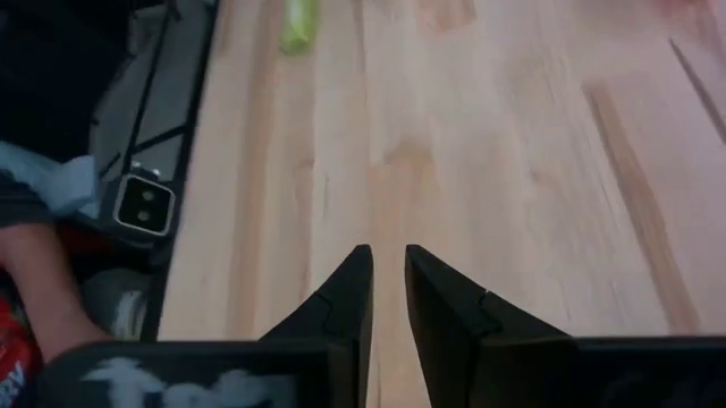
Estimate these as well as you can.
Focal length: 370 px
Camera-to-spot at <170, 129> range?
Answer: 2.05 m
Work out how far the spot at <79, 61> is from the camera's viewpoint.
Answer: 2.43 m
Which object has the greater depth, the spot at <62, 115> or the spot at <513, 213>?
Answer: the spot at <62, 115>
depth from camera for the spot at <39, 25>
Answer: 2.24 m
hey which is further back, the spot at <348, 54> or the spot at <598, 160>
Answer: the spot at <348, 54>
